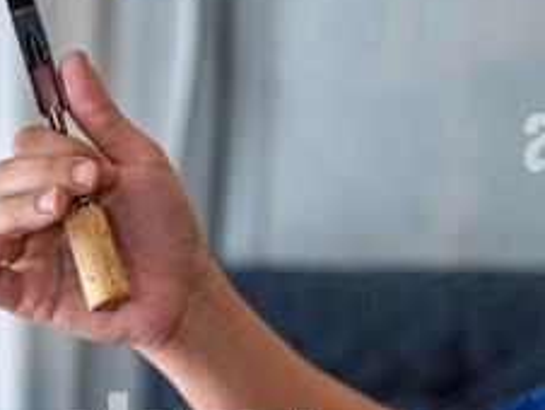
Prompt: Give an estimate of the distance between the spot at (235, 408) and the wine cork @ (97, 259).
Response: 21.6 cm.

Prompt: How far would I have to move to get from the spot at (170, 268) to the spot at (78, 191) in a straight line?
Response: 12.8 cm.

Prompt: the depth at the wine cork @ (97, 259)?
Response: 102.4 cm.

